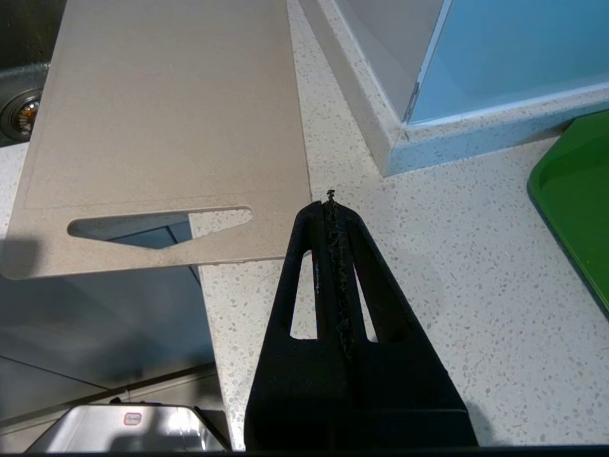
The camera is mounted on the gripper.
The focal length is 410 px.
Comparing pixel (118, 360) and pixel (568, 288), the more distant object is pixel (118, 360).
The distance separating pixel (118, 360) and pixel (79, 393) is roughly 245 mm.
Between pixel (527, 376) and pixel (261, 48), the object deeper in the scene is pixel (261, 48).
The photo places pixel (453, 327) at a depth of 300 mm.
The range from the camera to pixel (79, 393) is 863 mm.
